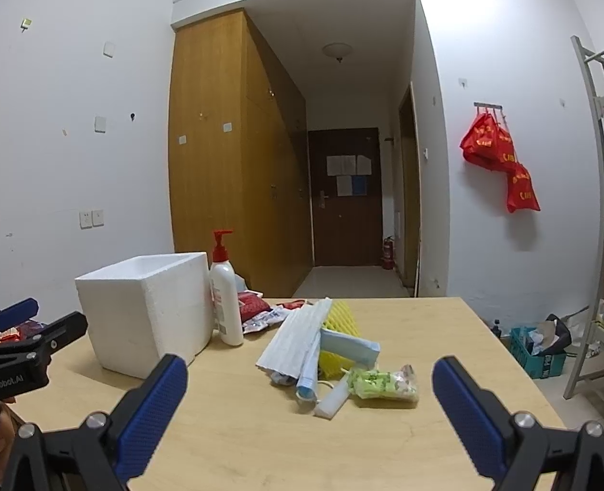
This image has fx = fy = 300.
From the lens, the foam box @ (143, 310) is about 342 millimeters away.
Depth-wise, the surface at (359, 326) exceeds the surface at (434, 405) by 254 millimeters.
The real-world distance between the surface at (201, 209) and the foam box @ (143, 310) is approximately 1711 millimeters.
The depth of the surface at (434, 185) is 1849 millimeters.
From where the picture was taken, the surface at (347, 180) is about 4220 millimeters away.
